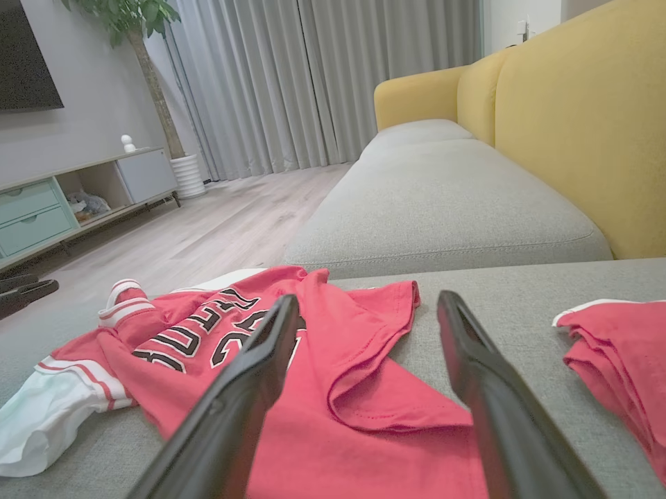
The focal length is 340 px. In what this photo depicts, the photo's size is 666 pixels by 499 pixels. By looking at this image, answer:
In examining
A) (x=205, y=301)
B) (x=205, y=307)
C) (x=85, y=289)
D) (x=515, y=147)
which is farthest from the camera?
(x=85, y=289)

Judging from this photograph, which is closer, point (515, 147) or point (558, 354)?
point (558, 354)

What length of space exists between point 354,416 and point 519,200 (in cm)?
54.2

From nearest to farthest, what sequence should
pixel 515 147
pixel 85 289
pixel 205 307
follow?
1. pixel 205 307
2. pixel 515 147
3. pixel 85 289

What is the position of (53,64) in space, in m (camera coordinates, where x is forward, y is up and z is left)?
(2.488, 1.249, 1.890)

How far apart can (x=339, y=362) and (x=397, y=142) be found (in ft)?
5.167

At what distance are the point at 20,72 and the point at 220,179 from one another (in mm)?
1980

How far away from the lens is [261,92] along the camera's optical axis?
3616 mm

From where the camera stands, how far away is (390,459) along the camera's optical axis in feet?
0.541

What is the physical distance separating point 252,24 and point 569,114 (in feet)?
11.496

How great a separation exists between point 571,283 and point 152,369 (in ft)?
1.188

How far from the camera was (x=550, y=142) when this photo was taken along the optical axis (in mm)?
775

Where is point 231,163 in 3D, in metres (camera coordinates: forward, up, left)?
(3.953, 0.941, 1.107)

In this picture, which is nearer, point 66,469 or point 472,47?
point 66,469

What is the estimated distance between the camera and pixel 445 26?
3.073 meters

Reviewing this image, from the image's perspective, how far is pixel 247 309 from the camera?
366 mm

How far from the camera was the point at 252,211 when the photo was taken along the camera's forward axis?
245.2cm

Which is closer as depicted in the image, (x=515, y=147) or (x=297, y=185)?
(x=515, y=147)

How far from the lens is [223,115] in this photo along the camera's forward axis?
12.385 feet

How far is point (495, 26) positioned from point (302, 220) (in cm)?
205.7

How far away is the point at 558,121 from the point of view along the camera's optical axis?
72.8 centimetres

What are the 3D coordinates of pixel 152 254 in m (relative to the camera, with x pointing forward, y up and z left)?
(1.942, -0.032, 0.973)

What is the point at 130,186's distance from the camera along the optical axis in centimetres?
255.2
